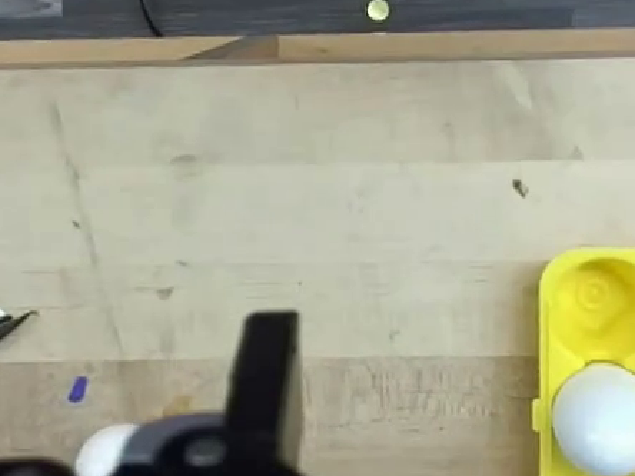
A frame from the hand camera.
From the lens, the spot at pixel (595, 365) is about 44.6 cm away.
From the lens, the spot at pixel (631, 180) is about 45.8 cm away.
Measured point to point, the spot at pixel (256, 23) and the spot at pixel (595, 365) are 102.2 cm apart.
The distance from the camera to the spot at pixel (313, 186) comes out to 47.3 cm.
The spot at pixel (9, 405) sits 51.3 cm from the camera.
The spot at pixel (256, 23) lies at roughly 139.0 cm from the camera.
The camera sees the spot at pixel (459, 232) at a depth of 47.1 cm.
